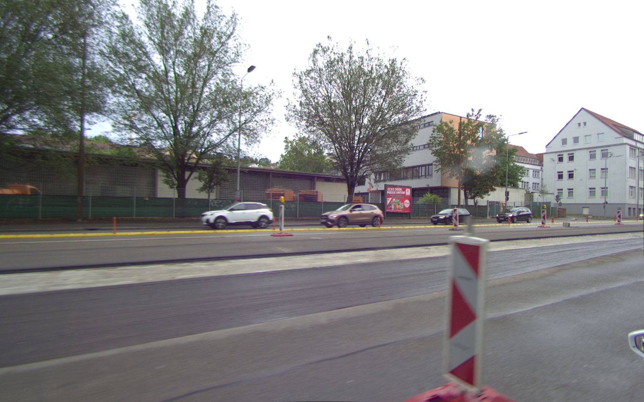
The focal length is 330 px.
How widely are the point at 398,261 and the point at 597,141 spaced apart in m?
81.9

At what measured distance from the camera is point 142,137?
18.4 m

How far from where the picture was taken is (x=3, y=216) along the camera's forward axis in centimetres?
1955

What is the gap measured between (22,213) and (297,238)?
62.9ft

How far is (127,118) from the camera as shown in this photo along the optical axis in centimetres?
2034

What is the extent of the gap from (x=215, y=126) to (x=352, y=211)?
39.8ft

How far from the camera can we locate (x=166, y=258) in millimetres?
7996

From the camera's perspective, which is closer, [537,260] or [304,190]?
[537,260]

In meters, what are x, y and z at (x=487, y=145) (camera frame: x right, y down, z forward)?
(20.89, -7.11, 42.23)

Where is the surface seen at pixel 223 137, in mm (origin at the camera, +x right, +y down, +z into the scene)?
(-6879, -4375, 22617)

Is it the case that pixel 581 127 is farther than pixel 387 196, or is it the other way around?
pixel 581 127

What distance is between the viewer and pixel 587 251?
11.2 meters

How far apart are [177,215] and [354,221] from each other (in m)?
13.4

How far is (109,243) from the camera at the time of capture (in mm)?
9546

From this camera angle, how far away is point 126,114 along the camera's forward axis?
2065 centimetres

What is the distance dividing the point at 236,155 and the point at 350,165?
13429 millimetres

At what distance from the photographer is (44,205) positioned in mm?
20492

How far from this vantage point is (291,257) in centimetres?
885

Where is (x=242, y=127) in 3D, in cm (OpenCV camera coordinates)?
(-596, -524, 2382)

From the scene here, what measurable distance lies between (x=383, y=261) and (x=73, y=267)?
704 cm

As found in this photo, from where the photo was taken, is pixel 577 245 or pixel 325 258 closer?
pixel 325 258

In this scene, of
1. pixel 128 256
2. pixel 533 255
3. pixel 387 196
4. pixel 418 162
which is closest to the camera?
pixel 128 256

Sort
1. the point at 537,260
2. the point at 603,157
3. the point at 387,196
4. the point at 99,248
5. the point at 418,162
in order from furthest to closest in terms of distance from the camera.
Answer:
1. the point at 603,157
2. the point at 418,162
3. the point at 387,196
4. the point at 537,260
5. the point at 99,248
